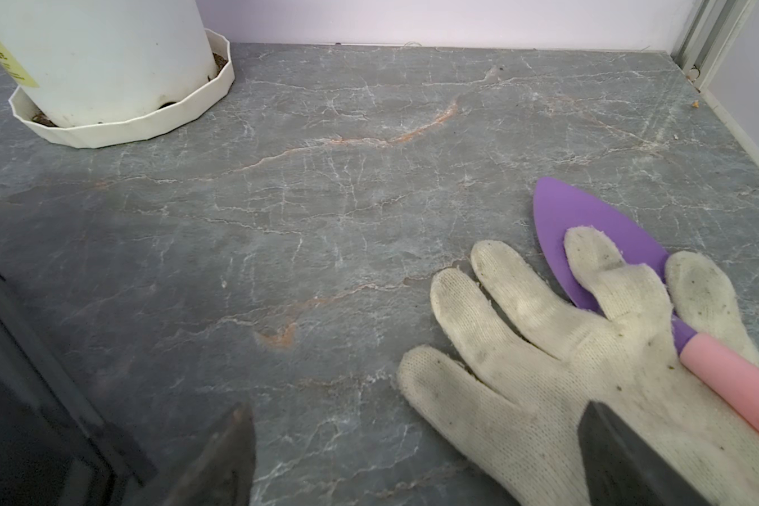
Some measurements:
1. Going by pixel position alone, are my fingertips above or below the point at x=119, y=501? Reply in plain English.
In the camera image, the fingertips are above the point at x=119, y=501.
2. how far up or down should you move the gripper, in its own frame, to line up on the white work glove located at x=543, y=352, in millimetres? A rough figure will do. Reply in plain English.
The TCP, moving up or down in the gripper frame to center on the white work glove located at x=543, y=352, needs to go 43mm down.
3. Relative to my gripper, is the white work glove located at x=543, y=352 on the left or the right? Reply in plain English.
Relative to the gripper, the white work glove located at x=543, y=352 is on the right.
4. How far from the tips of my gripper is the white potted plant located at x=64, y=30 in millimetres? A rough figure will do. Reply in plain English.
The white potted plant located at x=64, y=30 sits 293mm from the gripper's fingertips.
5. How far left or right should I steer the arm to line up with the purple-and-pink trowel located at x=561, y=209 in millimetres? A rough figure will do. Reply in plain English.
The side offset from the fingertips to the purple-and-pink trowel located at x=561, y=209 works out to 87mm to the right.
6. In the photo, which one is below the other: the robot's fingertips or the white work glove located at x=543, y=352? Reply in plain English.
The robot's fingertips appear below the white work glove located at x=543, y=352 in the photo.
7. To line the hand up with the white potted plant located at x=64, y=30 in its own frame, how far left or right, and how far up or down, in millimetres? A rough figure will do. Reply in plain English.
The sideways and vertical offset from the gripper's axis to the white potted plant located at x=64, y=30 is 214mm to the left and 78mm up.
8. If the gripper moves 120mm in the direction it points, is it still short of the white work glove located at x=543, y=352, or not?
No
